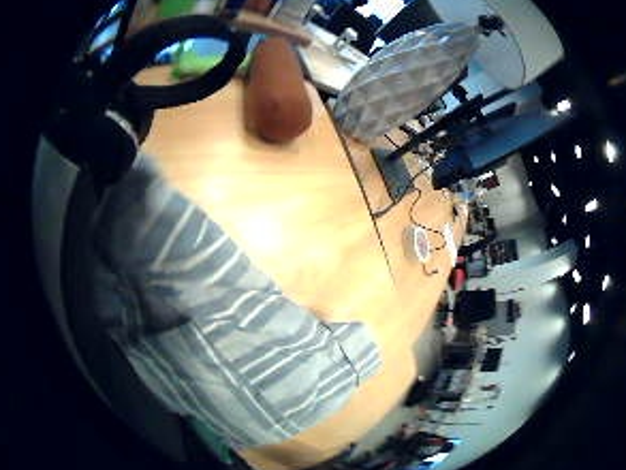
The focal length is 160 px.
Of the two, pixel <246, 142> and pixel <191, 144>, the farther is pixel <246, 142>.
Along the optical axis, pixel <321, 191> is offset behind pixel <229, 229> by 8.9 cm.
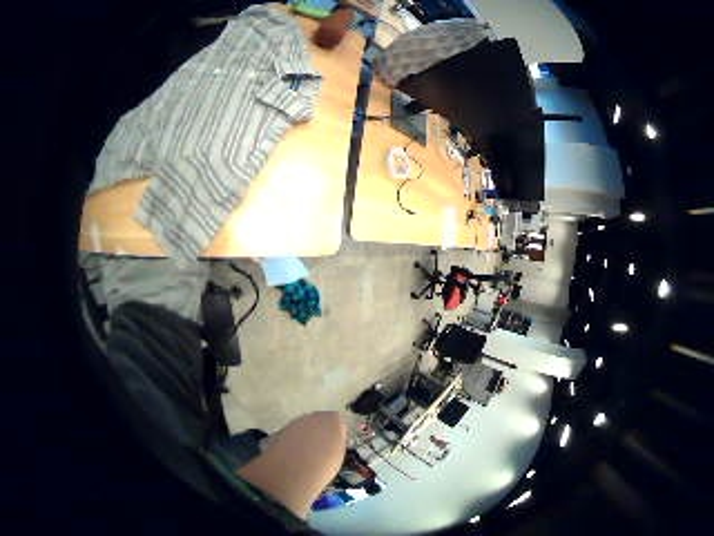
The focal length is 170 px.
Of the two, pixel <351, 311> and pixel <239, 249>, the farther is pixel <351, 311>.
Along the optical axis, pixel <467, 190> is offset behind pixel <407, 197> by 36.5 cm.
